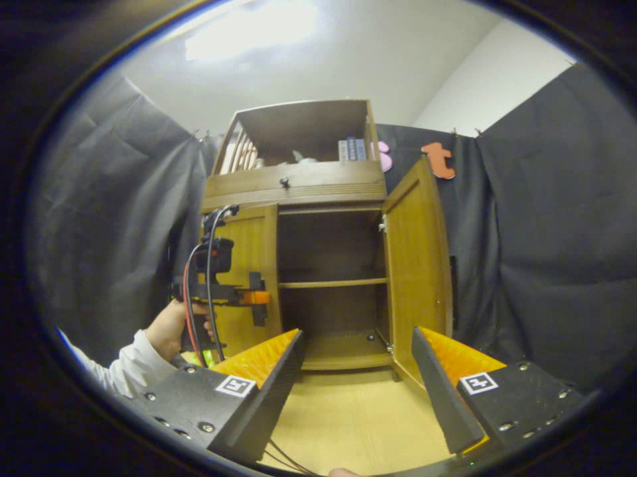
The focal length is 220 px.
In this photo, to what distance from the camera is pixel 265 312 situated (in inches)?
18.49

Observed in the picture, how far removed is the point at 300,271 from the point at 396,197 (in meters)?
0.563

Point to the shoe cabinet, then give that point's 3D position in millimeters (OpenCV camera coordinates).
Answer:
(302, 192), at (-44, -138, 551)

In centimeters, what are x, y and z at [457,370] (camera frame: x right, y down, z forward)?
(6.7, 7.8, 7.1)

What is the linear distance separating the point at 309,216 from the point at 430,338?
527 mm

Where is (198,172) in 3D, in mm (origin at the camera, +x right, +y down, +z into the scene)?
(-641, -383, 934)

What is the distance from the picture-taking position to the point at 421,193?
30.8 cm

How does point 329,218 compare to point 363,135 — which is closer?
point 329,218

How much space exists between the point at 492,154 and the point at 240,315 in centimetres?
145.2

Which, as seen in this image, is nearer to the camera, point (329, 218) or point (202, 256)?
point (202, 256)

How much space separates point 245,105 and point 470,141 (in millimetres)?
2105

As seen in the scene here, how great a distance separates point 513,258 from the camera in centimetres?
67.6

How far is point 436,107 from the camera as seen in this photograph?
148.7cm

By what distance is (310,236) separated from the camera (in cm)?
88.3

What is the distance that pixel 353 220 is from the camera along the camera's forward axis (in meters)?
0.701

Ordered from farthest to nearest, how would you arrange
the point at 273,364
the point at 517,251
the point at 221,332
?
1. the point at 517,251
2. the point at 221,332
3. the point at 273,364

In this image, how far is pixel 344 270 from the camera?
85.4 centimetres

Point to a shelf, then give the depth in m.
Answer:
(332, 283), 0.550 m

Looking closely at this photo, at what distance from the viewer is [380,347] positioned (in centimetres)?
65.4
